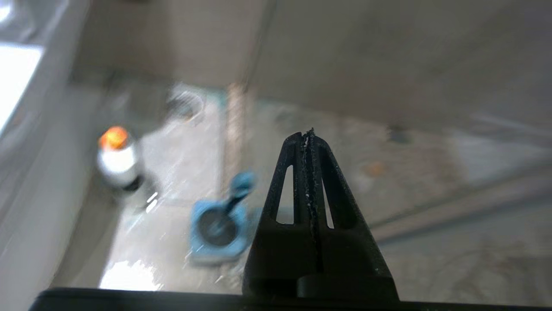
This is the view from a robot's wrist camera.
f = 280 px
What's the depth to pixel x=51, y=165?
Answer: 48.3 cm
